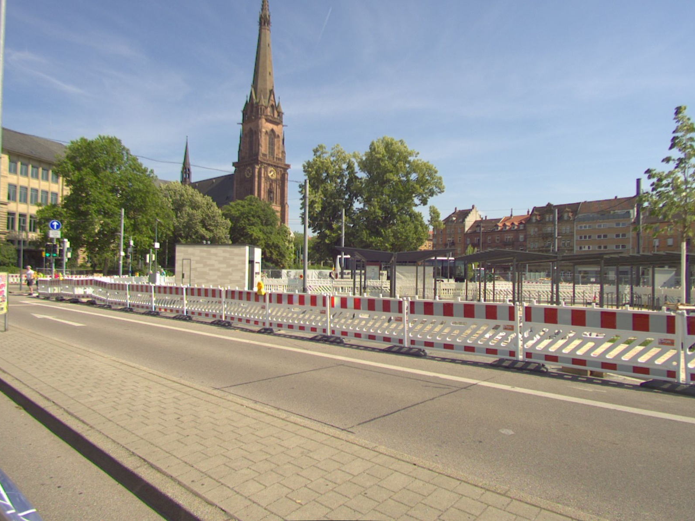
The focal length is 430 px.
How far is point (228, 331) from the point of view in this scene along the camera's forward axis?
11.7m

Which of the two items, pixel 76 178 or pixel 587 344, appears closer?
pixel 587 344

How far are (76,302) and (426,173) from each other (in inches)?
1883

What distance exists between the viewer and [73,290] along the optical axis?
21.0 m

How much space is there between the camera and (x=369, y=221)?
5970 centimetres

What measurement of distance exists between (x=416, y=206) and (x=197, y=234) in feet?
117

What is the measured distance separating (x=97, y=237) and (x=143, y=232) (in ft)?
20.1

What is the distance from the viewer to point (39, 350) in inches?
279

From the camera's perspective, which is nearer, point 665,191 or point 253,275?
point 665,191

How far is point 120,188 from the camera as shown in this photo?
198 ft

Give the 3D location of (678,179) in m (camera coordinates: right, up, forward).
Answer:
(8.60, 2.05, 11.53)

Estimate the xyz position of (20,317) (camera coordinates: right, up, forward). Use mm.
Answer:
(-10513, -1785, 13639)

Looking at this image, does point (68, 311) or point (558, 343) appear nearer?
point (558, 343)

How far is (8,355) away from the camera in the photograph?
6.59 meters

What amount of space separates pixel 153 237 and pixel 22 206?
75.8 ft

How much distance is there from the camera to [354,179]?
215 ft

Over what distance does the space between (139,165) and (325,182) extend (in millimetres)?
27949

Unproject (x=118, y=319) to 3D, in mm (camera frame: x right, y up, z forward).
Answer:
(-7485, -1870, 13943)

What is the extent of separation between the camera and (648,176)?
39.6 feet

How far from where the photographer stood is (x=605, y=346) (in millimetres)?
9960

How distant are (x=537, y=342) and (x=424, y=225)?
52.3 meters

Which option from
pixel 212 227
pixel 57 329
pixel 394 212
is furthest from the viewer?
pixel 212 227

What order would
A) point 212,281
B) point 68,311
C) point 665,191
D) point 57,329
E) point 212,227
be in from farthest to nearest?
point 212,227
point 212,281
point 68,311
point 665,191
point 57,329
